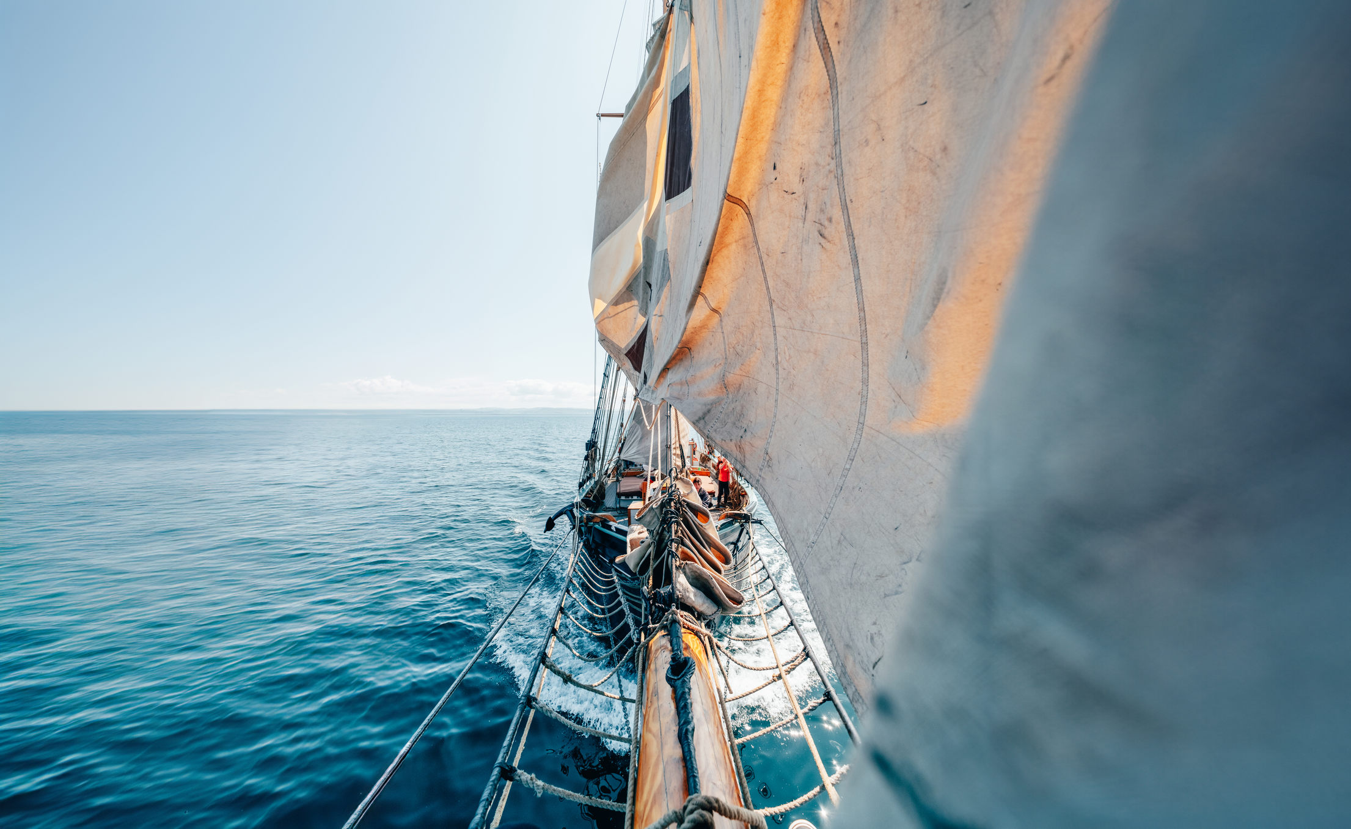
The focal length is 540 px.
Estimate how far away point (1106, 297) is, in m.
0.618
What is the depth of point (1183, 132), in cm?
59.0
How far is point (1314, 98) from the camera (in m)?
0.541
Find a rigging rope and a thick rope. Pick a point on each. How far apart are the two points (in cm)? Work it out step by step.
Rigging rope: at (554, 788), depth ~ 194.7 cm
Thick rope: at (682, 702), depth ~ 172.1 cm
Gap in the image plane ~ 63.2 cm
Depth gap = 194.7 - 172.1 = 22.6 cm
Total distance = sqrt(gap in the image plane**2 + depth gap**2) = sqrt(63.2**2 + 22.6**2) = 67.1 cm
